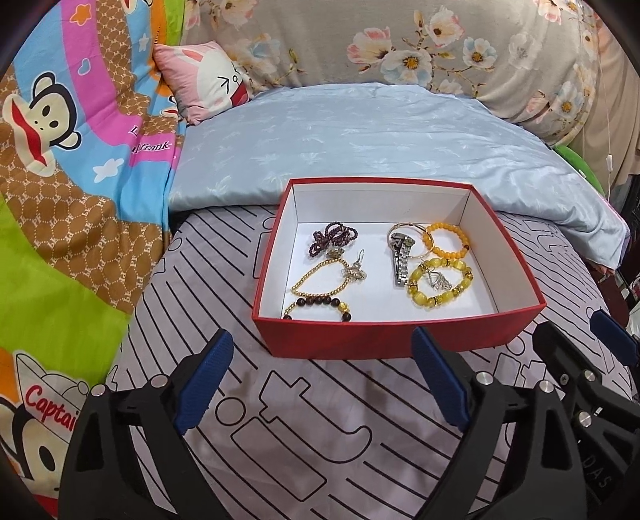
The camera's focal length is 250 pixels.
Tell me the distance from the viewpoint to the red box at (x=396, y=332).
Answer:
Roughly 14.8 cm.
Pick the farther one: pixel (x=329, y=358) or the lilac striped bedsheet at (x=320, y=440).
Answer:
Pixel (x=329, y=358) is the farther one.
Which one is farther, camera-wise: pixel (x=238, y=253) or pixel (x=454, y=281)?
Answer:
Pixel (x=238, y=253) is farther.
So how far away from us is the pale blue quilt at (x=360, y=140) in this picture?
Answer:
Close to 42.3 cm.
